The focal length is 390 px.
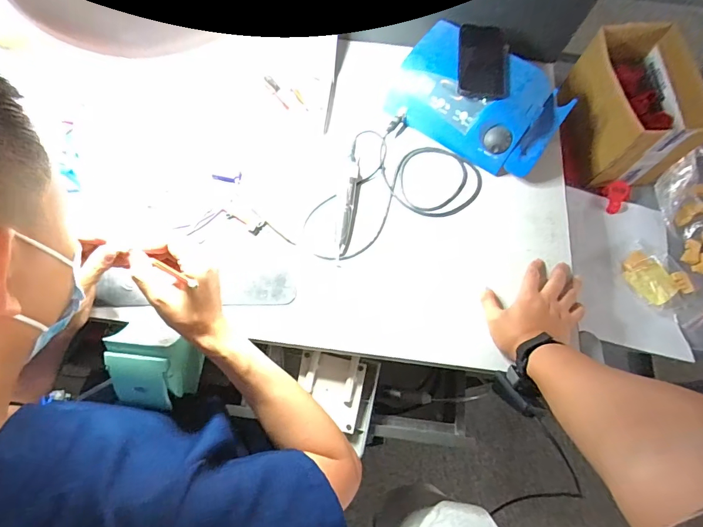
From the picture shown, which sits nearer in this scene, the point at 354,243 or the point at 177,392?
the point at 177,392

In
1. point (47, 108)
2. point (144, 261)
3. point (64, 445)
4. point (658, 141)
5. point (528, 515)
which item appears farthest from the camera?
point (528, 515)

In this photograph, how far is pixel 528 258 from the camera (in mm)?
606

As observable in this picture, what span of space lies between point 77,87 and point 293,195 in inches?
14.69

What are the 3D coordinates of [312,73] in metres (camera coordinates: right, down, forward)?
(-0.070, -0.340, 0.702)

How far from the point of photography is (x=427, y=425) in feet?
1.970

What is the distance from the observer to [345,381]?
57.8cm

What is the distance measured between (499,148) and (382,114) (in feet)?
0.672

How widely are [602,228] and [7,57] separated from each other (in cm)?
105.2

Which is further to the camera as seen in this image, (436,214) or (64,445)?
(436,214)

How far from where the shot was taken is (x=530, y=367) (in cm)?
47.5

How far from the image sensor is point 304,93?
693mm

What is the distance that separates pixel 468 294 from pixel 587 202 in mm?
406

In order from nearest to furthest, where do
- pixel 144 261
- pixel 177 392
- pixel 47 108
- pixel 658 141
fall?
pixel 144 261, pixel 177 392, pixel 47 108, pixel 658 141

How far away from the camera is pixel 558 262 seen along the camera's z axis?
615 mm

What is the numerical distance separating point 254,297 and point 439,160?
386mm

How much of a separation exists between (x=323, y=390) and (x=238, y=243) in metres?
0.256

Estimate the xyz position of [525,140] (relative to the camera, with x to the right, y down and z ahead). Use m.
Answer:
(0.283, -0.200, 0.652)

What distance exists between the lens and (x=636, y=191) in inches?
32.71

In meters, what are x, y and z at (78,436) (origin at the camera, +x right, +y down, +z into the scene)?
(-0.222, 0.141, 0.307)

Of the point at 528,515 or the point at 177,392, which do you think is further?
the point at 528,515

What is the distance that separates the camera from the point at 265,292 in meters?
0.556

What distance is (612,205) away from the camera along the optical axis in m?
0.808
